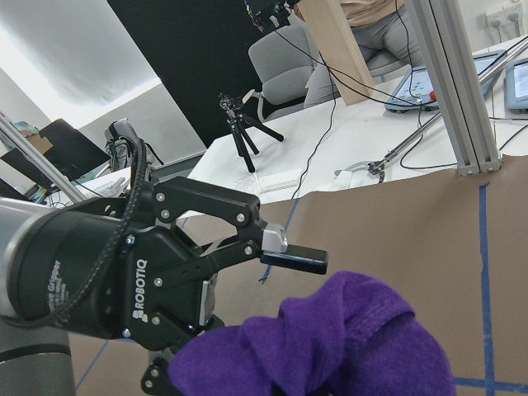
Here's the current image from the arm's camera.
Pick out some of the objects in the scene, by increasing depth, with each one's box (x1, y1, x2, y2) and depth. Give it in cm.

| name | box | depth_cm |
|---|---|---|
| aluminum extrusion post | [406, 0, 502, 176] | 53.9 |
| aluminum extrusion post | [0, 111, 86, 203] | 119.1 |
| black mini tripod | [219, 94, 284, 173] | 136.5 |
| grey office chair | [366, 50, 407, 81] | 159.0 |
| white power outlet | [486, 7, 509, 29] | 211.9 |
| grey office chair | [248, 25, 314, 122] | 241.5 |

